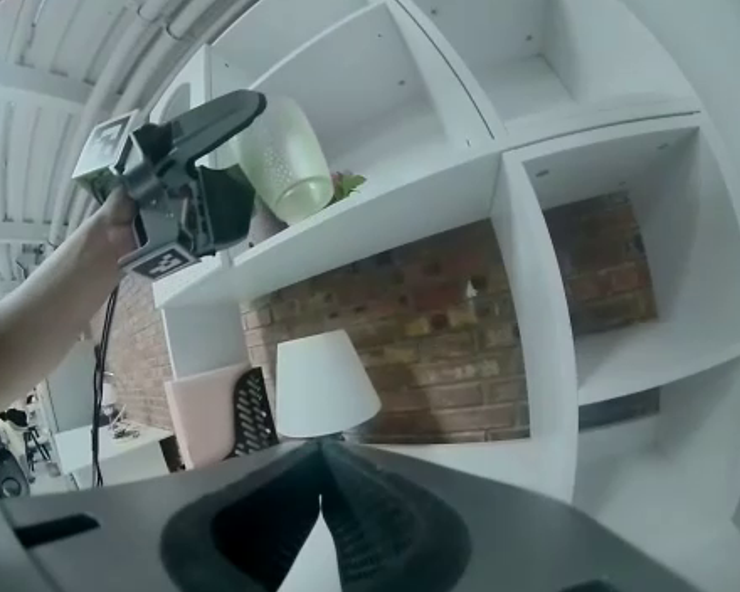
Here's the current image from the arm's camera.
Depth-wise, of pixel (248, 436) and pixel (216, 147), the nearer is pixel (216, 147).
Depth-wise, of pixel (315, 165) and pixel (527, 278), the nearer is pixel (315, 165).
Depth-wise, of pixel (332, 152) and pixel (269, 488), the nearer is pixel (269, 488).
